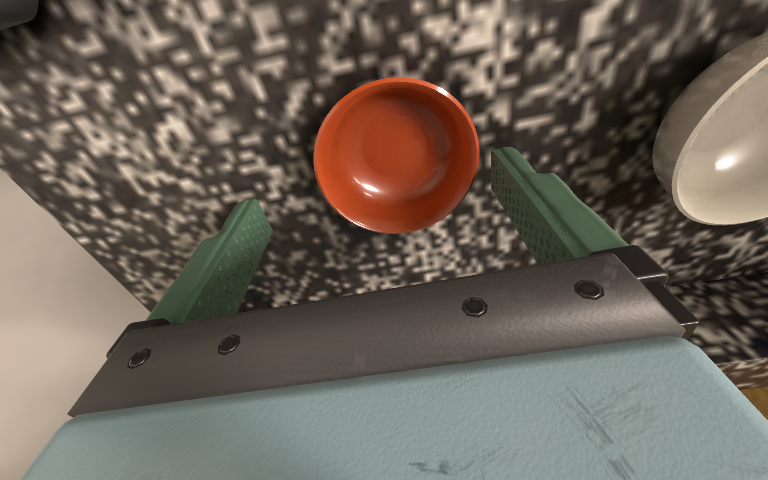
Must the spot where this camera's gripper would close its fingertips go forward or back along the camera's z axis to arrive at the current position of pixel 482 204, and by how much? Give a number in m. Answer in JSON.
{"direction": "forward", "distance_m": 0.030}

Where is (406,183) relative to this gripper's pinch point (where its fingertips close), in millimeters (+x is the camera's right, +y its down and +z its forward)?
(17, -7, 11)

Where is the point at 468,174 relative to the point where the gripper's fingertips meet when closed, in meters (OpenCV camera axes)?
(0.042, -0.006, -0.013)

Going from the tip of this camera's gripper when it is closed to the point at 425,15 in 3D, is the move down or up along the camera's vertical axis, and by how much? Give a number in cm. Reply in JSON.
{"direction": "up", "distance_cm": 6.8}

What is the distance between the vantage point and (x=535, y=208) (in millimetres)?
101

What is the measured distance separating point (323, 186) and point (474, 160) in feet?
0.216

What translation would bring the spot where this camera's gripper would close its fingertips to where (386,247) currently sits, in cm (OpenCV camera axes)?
(0.7, 2.7, 4.8)

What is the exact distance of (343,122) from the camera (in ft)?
0.453

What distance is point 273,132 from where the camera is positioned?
15.3 cm

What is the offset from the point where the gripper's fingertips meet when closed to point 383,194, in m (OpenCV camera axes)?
(0.005, -0.001, 0.012)

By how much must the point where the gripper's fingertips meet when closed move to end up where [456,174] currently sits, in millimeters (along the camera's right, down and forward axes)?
(39, -8, -4)

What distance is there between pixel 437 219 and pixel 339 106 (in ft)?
0.219

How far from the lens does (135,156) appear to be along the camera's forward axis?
0.158m

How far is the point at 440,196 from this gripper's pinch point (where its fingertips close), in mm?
33

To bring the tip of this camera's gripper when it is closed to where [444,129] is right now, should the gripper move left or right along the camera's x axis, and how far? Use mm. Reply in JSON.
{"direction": "right", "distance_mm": 33}

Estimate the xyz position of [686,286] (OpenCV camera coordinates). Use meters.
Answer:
(0.217, 0.033, 0.225)

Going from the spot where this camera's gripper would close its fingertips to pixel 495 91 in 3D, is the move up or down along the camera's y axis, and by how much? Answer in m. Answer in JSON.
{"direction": "up", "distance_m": 0.046}

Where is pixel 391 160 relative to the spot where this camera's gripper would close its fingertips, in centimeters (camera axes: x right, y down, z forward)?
(0.9, -1.7, 0.5)

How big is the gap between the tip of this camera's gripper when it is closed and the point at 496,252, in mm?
100

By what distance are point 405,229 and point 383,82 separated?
6.7 cm
